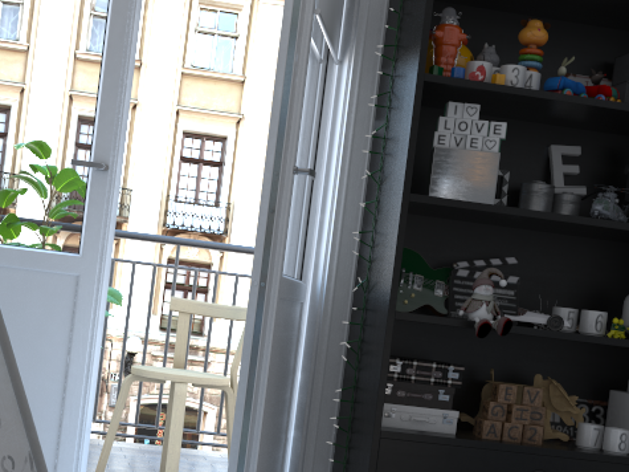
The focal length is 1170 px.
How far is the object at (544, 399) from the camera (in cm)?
326.7
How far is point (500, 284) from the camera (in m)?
3.255
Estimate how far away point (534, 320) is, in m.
3.116
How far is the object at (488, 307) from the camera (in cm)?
300.4
